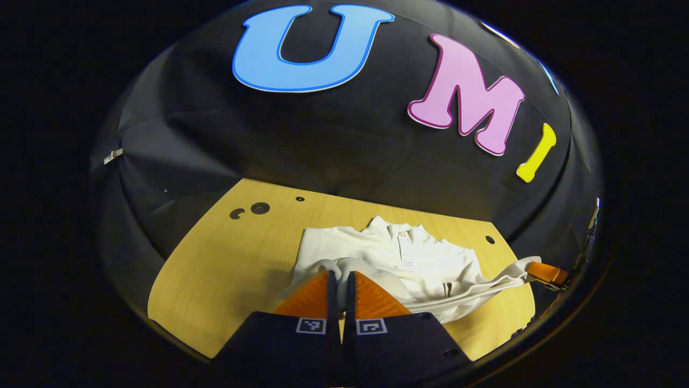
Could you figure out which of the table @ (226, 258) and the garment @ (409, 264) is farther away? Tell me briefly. Probably the garment.
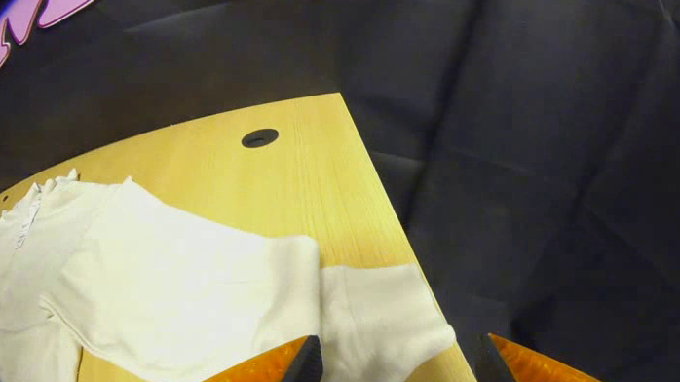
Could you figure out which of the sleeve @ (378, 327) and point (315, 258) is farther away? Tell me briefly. Probably point (315, 258).
